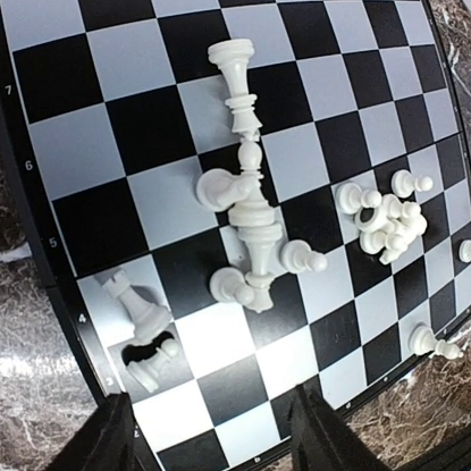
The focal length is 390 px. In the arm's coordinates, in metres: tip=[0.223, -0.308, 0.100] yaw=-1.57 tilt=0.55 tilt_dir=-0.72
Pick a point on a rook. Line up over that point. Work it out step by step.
Rook: at (132, 308)
Spot straight below the gripper: (159, 342)
Error right in the image ~ -0.009 m
Error up in the image ~ 0.013 m
Image right, in the arm's axes = (cos(yaw), sin(yaw)) = (cos(-1.57), sin(-1.57)) = (0.001, -1.000)
Image up, in the arm's axes = (-sin(yaw), cos(yaw)) = (1.000, 0.001)
Move = error right * image right + error up * image up = -0.009 * (0.001, -1.000) + 0.013 * (1.000, 0.001) = (0.013, 0.009) m
New position = tip + move = (0.223, -0.308) + (0.013, 0.009) = (0.236, -0.299) m
Length of the move = sqrt(0.013**2 + 0.009**2) = 0.016 m
Already lined up (within 0.02 m)? 0.016 < 0.02, so yes
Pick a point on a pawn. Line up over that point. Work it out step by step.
Pawn: at (429, 341)
Spot straight below the gripper: (159, 342)
Error right in the image ~ 0.170 m
Error up in the image ~ -0.036 m
Image right, in the arm's axes = (cos(yaw), sin(yaw)) = (cos(-1.57), sin(-1.57)) = (0.001, -1.000)
Image up, in the arm's axes = (-sin(yaw), cos(yaw)) = (1.000, 0.001)
Move = error right * image right + error up * image up = 0.170 * (0.001, -1.000) + (-0.036) * (1.000, 0.001) = (-0.036, -0.170) m
New position = tip + move = (0.223, -0.308) + (-0.036, -0.170) = (0.187, -0.478) m
Length of the move = sqrt((-0.036)**2 + (-0.170)**2) = 0.174 m
Already lined up (within 0.02 m)? 0.174 >= 0.02, so no
